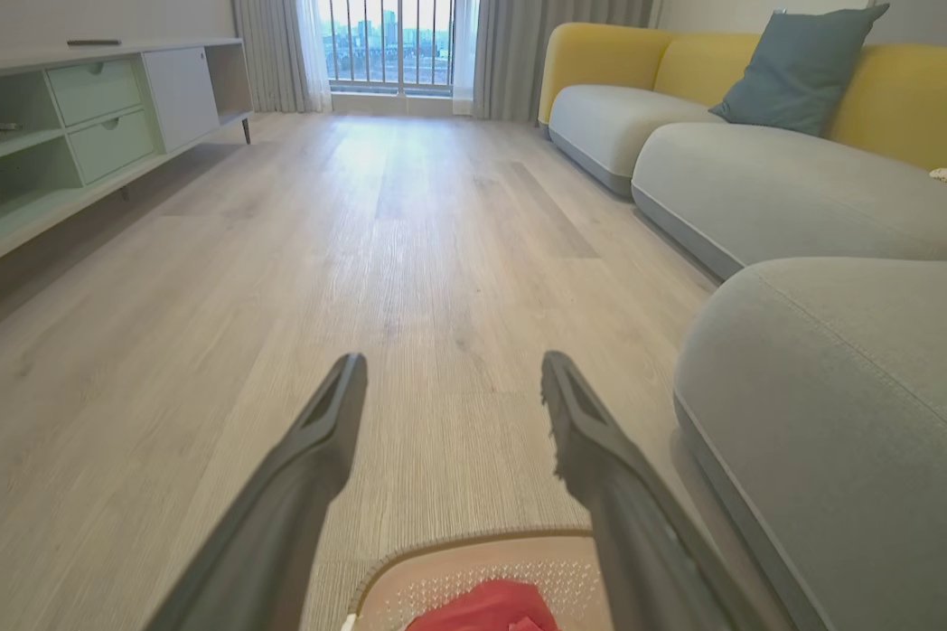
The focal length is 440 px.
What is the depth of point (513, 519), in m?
0.628
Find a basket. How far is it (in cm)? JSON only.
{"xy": [548, 559], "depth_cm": 46.7}
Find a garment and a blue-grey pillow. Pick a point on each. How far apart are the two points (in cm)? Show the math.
Garment: pixel (467, 625), depth ≈ 44.3 cm
Blue-grey pillow: pixel (784, 96), depth ≈ 157.2 cm
Difference in the image plane ≈ 160.9 cm
Depth difference = 157.2 - 44.3 = 112.9 cm
Distance = √(difference in the image plane² + depth difference²) = √(160.9² + 112.9²) = 196.6 cm
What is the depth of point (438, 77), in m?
3.638
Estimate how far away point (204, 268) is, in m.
1.208
